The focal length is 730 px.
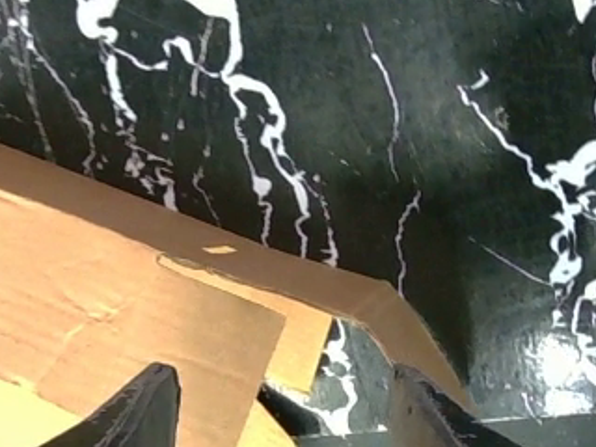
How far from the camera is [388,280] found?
0.269m

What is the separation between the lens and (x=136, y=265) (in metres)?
0.195

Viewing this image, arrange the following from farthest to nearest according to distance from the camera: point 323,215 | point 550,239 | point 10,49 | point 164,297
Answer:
point 10,49 → point 323,215 → point 550,239 → point 164,297

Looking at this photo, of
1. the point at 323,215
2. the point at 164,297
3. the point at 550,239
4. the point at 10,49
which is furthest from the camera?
the point at 10,49

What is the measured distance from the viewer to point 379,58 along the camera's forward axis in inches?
10.18

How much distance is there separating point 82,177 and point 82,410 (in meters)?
0.119

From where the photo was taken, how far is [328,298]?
0.207 meters

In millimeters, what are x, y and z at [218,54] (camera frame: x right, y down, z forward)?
(-29, -61, 275)

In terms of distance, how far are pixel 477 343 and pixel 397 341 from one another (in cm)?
6.0

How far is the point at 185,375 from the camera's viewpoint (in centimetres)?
19.1

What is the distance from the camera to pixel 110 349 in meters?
0.193

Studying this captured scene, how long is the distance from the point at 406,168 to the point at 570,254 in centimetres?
6.3

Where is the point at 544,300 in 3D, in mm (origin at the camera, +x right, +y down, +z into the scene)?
(86, 27, 254)

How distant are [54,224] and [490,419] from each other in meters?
0.170

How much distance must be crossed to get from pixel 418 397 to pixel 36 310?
4.73 inches

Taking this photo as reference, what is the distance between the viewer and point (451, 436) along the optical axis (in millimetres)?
101

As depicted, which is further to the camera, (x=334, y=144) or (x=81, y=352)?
(x=334, y=144)

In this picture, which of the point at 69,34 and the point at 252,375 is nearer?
the point at 252,375

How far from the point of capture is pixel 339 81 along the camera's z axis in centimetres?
26.4

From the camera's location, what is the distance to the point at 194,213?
0.943 feet

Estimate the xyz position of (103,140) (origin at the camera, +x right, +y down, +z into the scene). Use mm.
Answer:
(-77, -33, 294)

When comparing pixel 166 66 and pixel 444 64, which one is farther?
pixel 166 66

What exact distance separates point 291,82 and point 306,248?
2.38 inches
